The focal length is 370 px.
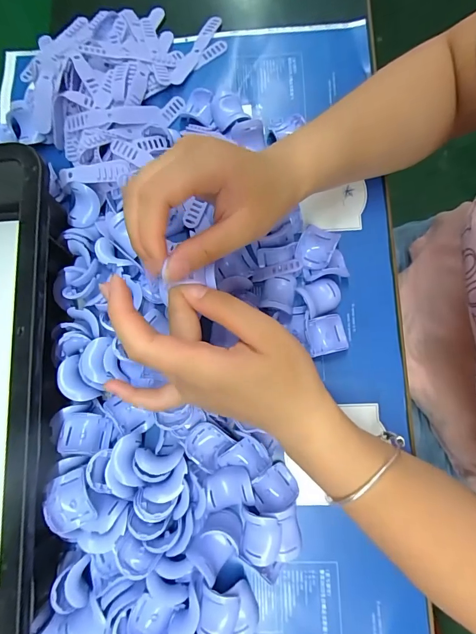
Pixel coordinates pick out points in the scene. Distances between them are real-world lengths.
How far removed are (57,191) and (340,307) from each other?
28.5 centimetres

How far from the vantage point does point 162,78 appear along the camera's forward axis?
0.361 meters

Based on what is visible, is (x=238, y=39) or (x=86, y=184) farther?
(x=238, y=39)

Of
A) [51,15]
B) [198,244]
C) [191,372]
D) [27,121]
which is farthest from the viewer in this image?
[51,15]

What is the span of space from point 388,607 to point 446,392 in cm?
18.5

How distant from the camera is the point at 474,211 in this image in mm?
253

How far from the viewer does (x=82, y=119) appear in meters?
0.344

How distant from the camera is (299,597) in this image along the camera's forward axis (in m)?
0.283

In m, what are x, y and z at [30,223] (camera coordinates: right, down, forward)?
(-0.153, -0.069, 0.271)

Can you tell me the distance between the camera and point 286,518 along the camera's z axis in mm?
272

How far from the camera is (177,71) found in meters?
0.366

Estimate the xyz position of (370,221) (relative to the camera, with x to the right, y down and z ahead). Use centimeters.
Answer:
(11.9, -8.6, 33.0)

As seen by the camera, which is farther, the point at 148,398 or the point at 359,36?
the point at 359,36

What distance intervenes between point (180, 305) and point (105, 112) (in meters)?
0.239

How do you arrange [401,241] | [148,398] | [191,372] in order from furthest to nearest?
[401,241]
[148,398]
[191,372]

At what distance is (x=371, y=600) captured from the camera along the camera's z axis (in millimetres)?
280

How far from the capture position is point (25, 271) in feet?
0.862

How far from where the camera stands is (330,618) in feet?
0.918

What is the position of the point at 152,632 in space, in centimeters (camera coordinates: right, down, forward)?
(-6.2, 23.0, 26.7)

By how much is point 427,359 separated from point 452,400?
44mm

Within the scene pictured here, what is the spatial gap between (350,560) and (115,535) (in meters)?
0.179

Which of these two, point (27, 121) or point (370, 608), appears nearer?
point (370, 608)

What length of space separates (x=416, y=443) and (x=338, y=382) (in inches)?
6.24
